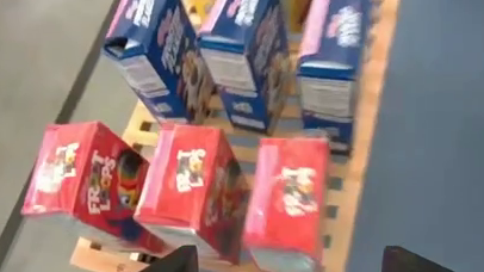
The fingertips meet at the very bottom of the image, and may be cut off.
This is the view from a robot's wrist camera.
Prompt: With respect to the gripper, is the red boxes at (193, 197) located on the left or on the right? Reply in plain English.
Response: The red boxes at (193, 197) is positioned to the gripper's left.

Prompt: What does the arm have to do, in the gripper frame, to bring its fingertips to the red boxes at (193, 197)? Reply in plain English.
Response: In the gripper's own frame, the offset from the fingertips to the red boxes at (193, 197) is 4.9 centimetres to the left, 2.7 centimetres down and 12.5 centimetres forward.

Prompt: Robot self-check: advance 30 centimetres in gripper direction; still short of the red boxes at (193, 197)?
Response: No

